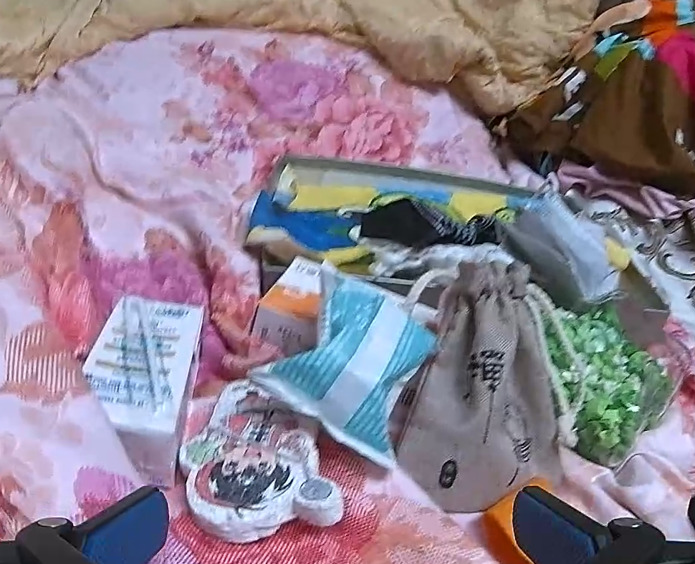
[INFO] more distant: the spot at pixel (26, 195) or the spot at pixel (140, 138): The spot at pixel (140, 138)
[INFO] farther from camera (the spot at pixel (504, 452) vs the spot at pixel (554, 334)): The spot at pixel (554, 334)
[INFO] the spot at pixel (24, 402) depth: 0.176 m
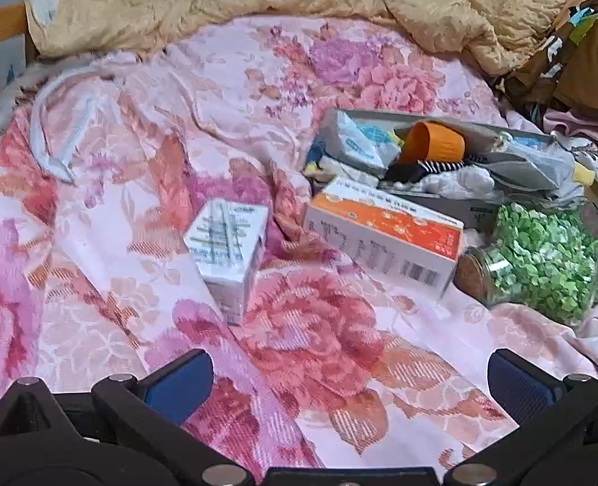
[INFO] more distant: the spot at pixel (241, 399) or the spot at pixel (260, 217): The spot at pixel (260, 217)
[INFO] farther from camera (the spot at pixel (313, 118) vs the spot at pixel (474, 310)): The spot at pixel (313, 118)
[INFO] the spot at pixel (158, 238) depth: 0.248 m
